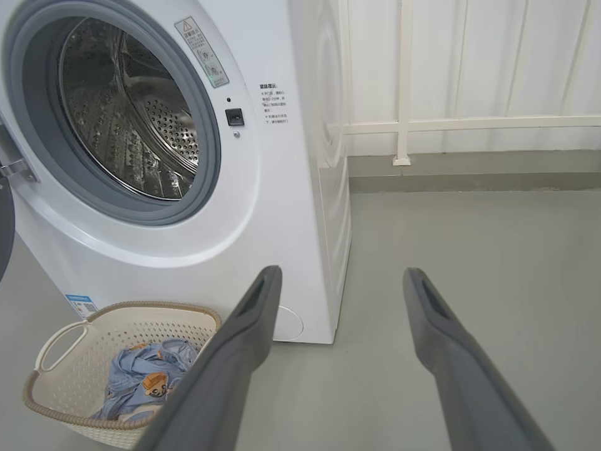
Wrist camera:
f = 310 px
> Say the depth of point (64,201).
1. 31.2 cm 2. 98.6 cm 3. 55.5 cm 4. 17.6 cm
3.
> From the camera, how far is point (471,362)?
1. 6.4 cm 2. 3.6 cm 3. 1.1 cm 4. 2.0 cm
1.
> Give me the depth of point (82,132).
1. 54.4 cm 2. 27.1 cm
1.
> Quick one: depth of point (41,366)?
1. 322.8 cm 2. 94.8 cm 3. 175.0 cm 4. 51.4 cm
4.
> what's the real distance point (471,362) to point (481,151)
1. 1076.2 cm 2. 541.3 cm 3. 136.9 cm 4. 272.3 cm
3.
